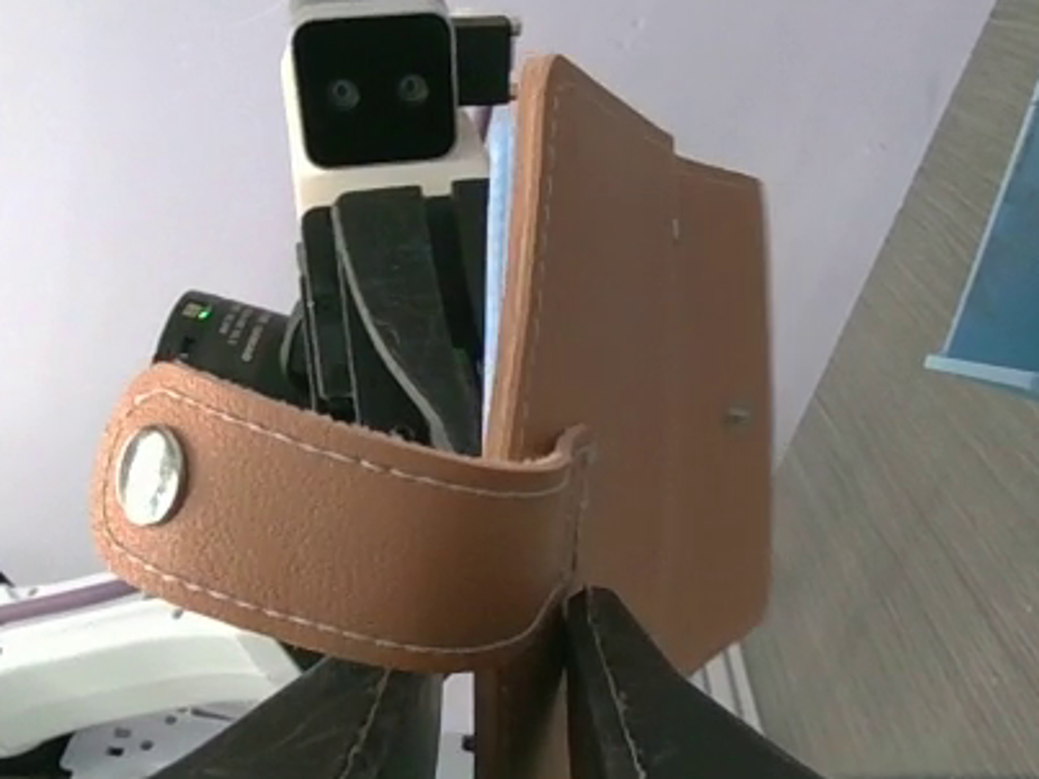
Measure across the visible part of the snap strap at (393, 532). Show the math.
Physical size ≈ 4.8 cm
Endpoints: (91, 485), (572, 561)
Size in the image = sqrt((572 - 91)^2 + (561 - 485)^2) = 487 px
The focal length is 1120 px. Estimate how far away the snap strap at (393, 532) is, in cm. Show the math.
Depth = focal length * physical size / size in the image = 1120 * 4.8 / 487 = 11.0 cm
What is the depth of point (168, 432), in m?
0.103
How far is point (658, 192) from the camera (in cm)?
16.4
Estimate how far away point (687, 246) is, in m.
0.175
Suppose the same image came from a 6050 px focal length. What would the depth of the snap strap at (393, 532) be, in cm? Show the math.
Depth = focal length * physical size / size in the image = 6050 * 4.8 / 487 = 59.6 cm
